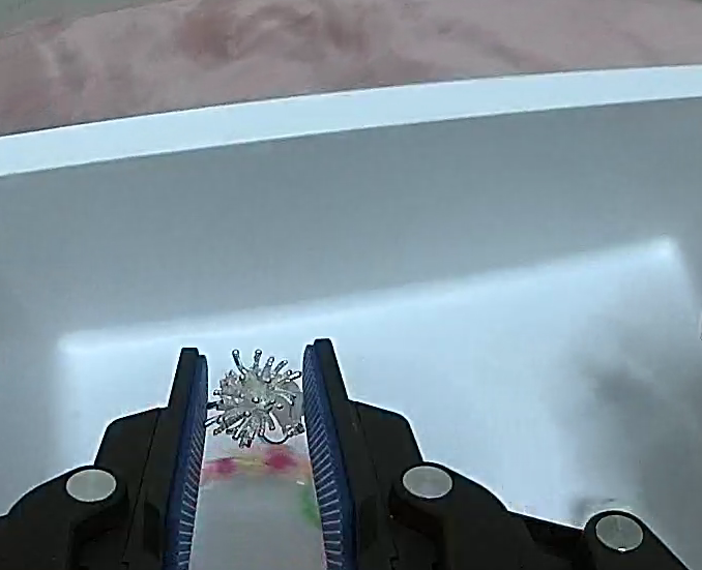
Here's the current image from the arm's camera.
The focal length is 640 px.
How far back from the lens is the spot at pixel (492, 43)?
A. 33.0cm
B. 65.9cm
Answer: A. 33.0cm
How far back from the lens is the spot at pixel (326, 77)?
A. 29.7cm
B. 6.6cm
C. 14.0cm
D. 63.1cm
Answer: A. 29.7cm
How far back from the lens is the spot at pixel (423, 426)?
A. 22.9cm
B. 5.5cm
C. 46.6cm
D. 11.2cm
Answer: A. 22.9cm
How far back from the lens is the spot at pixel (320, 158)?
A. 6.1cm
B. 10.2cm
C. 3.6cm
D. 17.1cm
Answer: D. 17.1cm
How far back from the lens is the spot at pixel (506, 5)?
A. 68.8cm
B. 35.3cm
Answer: B. 35.3cm
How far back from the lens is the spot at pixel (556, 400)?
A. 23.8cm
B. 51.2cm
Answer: A. 23.8cm
